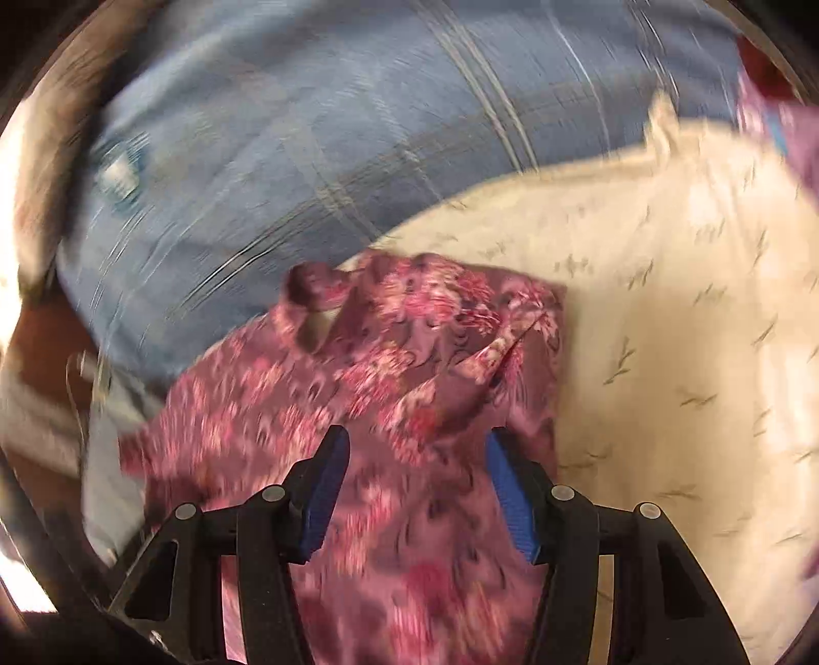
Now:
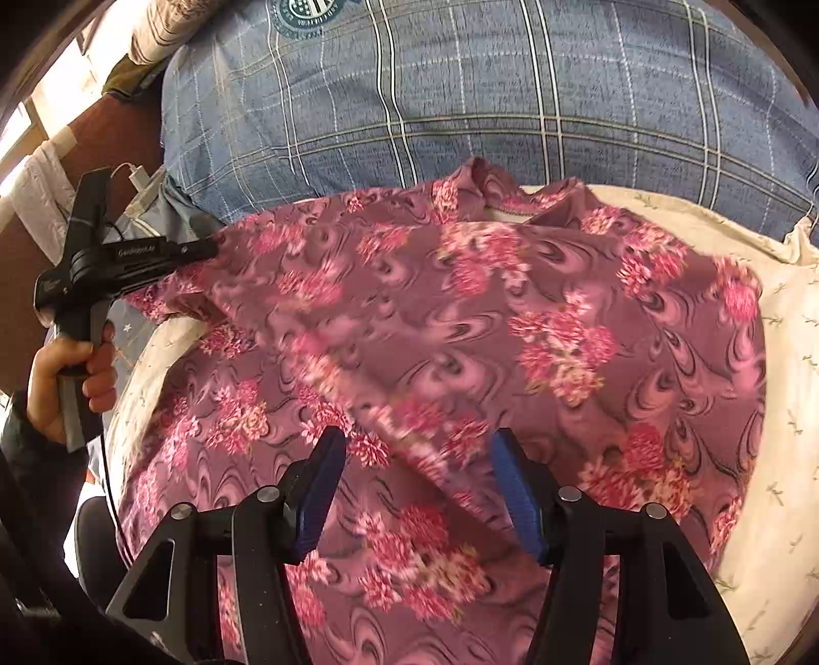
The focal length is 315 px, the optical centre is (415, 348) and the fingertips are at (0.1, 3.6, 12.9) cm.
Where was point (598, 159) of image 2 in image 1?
[392, 199]
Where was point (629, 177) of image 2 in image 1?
[431, 194]
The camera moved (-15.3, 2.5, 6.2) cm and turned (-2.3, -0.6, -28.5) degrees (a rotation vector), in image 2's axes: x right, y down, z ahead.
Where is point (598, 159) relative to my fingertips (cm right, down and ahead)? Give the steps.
In image 1: (392, 199)
Lens distortion: too large to triangulate
Estimated depth ≈ 20.0 cm
Right of the camera ≈ 15.7 cm
Down from the camera ≈ -16.3 cm
From the fingertips = (right, down, depth) − fingertips = (15.7, -16.3, 20.0) − (0.1, 3.6, 12.9) = (15.6, -19.9, 7.1) cm
Between the fingers? no
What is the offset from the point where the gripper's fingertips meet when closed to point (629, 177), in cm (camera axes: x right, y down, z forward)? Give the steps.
In image 1: (431, 194)
Lens distortion: too large to triangulate
Estimated depth ≈ 19.4 cm
Right of the camera ≈ 18.5 cm
Down from the camera ≈ -14.8 cm
From the fingertips = (right, down, depth) − fingertips = (18.5, -14.8, 19.4) − (0.1, 3.6, 12.9) = (18.4, -18.4, 6.5) cm
Between the fingers? no
